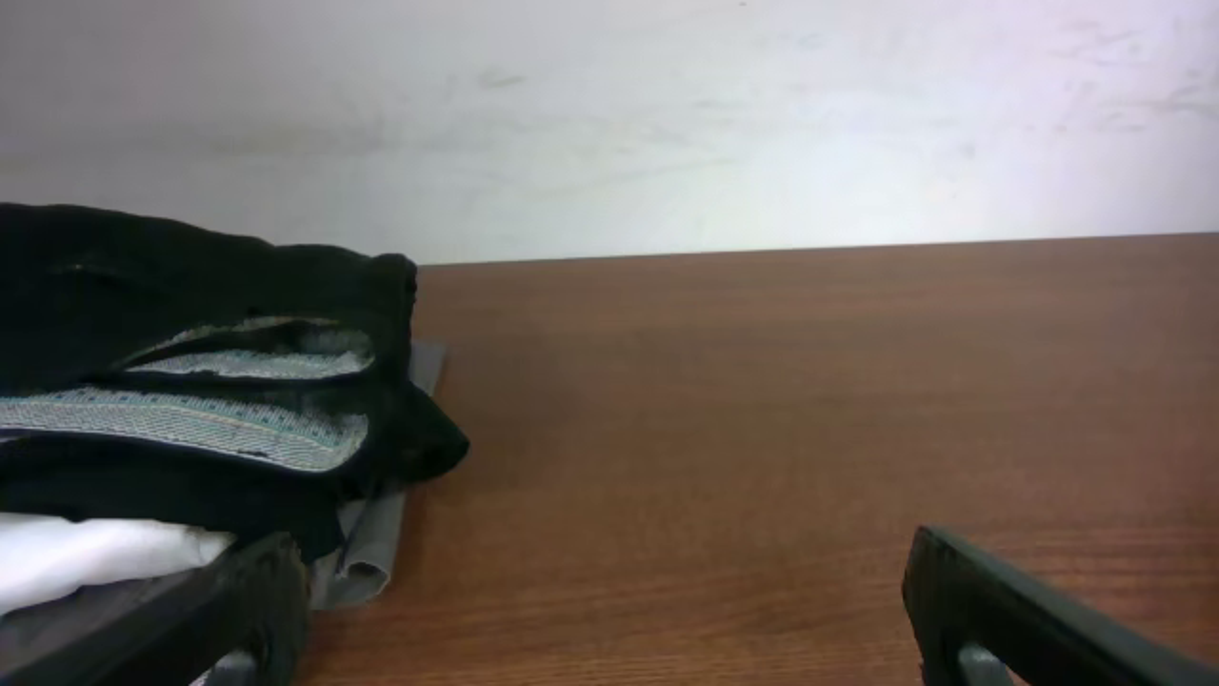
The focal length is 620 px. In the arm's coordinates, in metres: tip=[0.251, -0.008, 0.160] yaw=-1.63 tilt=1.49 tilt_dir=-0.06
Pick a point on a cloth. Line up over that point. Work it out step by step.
Cloth: at (61, 555)
Where the gripper would land: below the picture
Error right in the picture ≈ -0.205 m
Error up in the picture ≈ 0.091 m
Picture right, in the arm's axes = (cos(yaw), sin(yaw)) = (cos(-1.63), sin(-1.63)) = (-0.059, -0.998)
Picture up, in the arm's axes = (-sin(yaw), cos(yaw)) = (0.998, -0.059)
Move = error right × picture right + error up × picture up = -0.205 × (-0.059, -0.998) + 0.091 × (0.998, -0.059) = (0.103, 0.199) m
Target = tip + move = (0.251, -0.008) + (0.103, 0.199) = (0.354, 0.191) m
Length of the move = √(0.103² + 0.199²) = 0.224 m
Lined up to begin with (within 0.02 m)? 0.224 ≥ 0.02, so no
